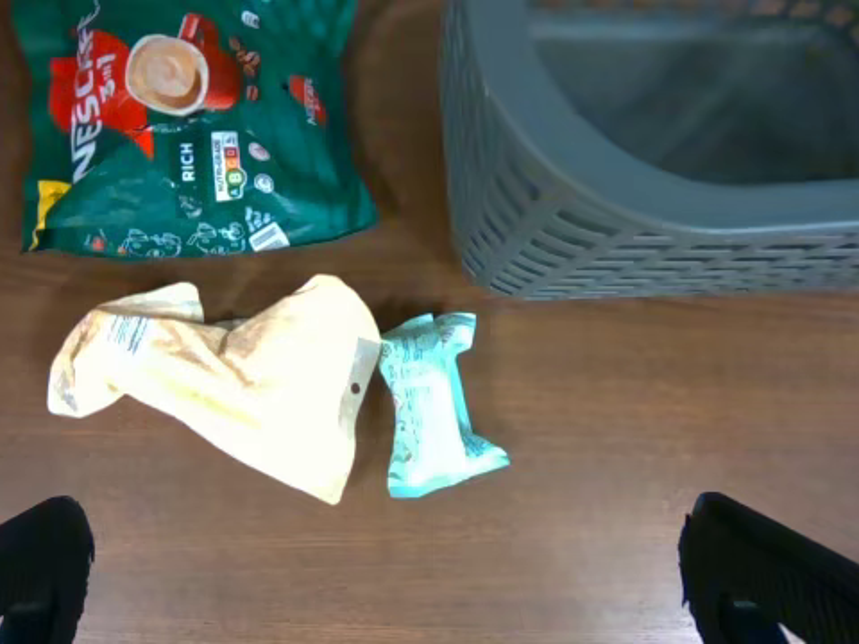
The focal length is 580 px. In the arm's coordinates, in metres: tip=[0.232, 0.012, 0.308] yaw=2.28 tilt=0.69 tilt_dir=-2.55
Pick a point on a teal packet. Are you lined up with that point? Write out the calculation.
Teal packet: pixel (442, 455)
Going straight down, the gripper lands at: (360, 474)
Error right in the image: about 0.052 m
Error up in the image: about 0.013 m
Image right, in the arm's axes = (cos(yaw), sin(yaw)) = (cos(2.28), sin(2.28)) = (-0.651, 0.759)
Image up, in the arm's axes = (-sin(yaw), cos(yaw)) = (-0.759, -0.651)
Move = error right * image right + error up * image up = 0.052 * (-0.651, 0.759) + 0.013 * (-0.759, -0.651) = (-0.044, 0.031) m
Goal = tip + move = (0.232, 0.012) + (-0.044, 0.031) = (0.188, 0.043) m
Length of the move = sqrt((-0.044)^2 + 0.031^2) = 0.054 m
Lined up (within 0.02 m)? 0.054 >= 0.02, so no
